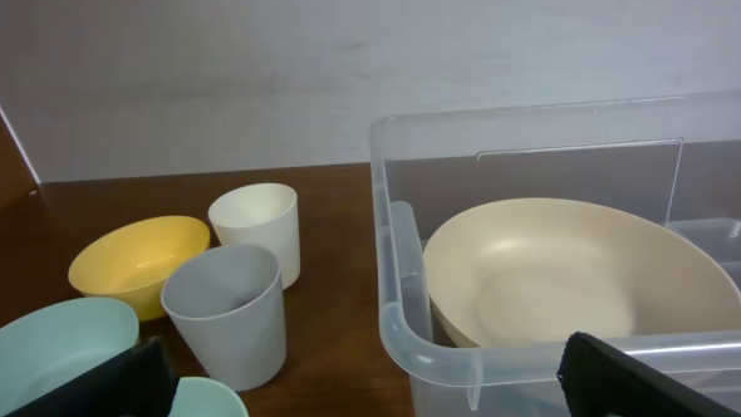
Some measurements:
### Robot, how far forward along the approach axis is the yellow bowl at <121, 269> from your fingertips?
26.1cm.

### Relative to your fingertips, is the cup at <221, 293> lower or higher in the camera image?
In the camera image, the cup at <221, 293> appears higher than the fingertips.

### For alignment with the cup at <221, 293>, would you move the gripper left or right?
I'm going with left.

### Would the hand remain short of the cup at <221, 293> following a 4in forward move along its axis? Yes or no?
Yes.

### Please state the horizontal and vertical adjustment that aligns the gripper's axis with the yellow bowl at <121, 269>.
To line the gripper up with the yellow bowl at <121, 269> in its own frame, it should move 24.7cm to the left and 15.2cm down.

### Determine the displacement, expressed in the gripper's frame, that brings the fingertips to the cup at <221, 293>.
The hand-frame displacement from the fingertips to the cup at <221, 293> is 11.0cm to the left, 11.2cm down and 17.2cm forward.

